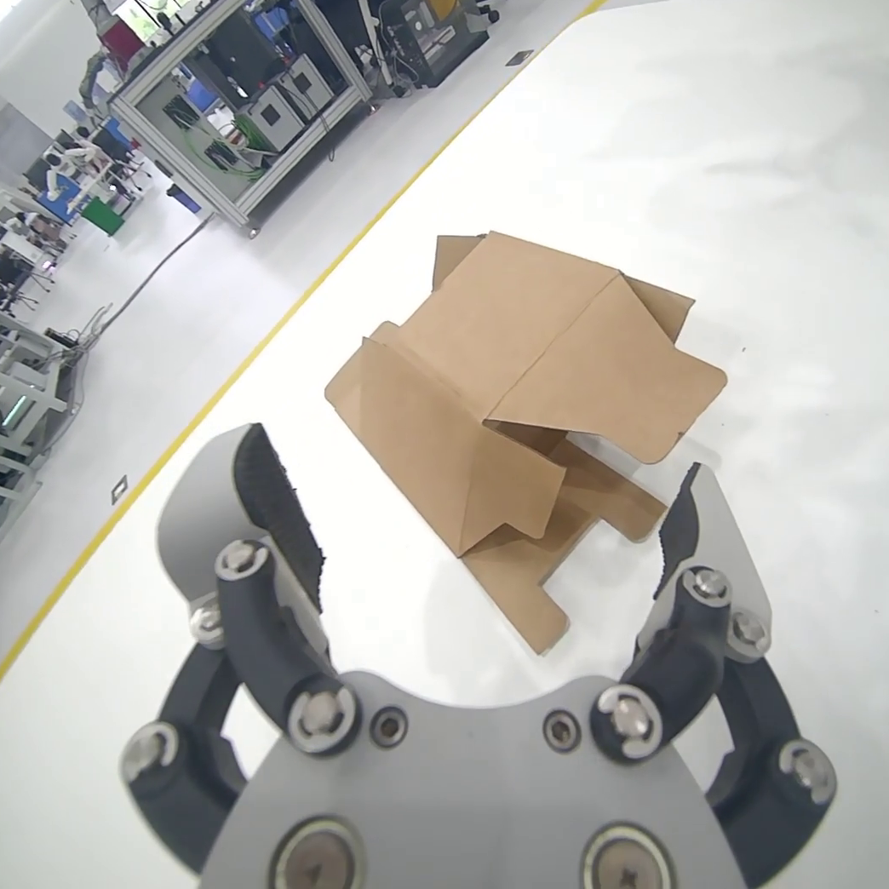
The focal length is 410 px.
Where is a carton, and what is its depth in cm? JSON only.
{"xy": [521, 392], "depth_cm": 15.4}
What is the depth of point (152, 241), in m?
3.673
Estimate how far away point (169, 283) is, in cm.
284.1
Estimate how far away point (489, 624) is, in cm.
18.0
